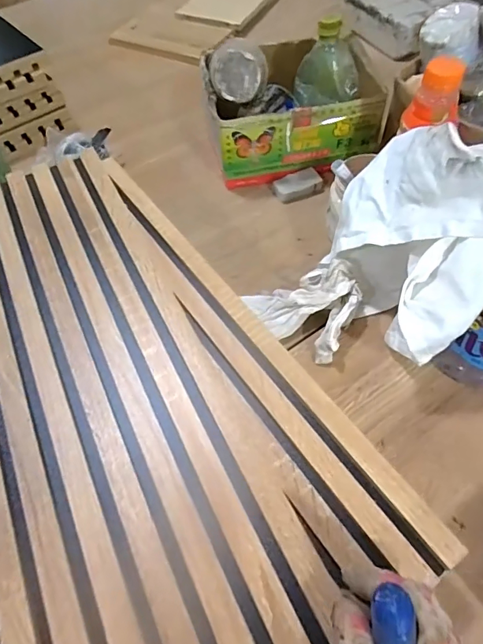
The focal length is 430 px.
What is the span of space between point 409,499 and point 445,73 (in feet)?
1.43

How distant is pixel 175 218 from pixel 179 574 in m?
0.46

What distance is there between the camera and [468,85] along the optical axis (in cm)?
57.3

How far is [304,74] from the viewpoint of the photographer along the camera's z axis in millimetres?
615

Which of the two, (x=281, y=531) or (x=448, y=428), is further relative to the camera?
(x=448, y=428)

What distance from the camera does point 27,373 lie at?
0.38m

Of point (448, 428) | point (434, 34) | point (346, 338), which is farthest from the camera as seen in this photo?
point (434, 34)

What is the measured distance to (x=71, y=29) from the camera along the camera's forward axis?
0.93m

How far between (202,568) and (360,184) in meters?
0.40

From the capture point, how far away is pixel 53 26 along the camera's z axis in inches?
37.06

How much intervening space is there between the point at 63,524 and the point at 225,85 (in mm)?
518

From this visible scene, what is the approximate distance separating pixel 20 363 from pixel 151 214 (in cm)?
23.2

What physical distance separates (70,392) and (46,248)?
177 millimetres

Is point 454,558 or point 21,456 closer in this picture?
point 454,558

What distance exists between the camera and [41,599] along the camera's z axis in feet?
0.94

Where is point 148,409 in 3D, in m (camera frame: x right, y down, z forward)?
(-0.077, 0.072, 0.356)

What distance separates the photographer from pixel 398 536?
313 millimetres

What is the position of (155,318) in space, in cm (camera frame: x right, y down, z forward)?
(-8.0, -0.3, 40.3)

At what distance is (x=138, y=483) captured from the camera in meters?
0.32

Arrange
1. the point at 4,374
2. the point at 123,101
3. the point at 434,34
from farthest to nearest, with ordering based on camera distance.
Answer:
1. the point at 123,101
2. the point at 434,34
3. the point at 4,374

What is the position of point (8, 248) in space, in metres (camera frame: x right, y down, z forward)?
(-0.248, -0.078, 0.460)

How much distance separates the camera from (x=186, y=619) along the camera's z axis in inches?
10.95

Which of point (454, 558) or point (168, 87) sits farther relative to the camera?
point (168, 87)
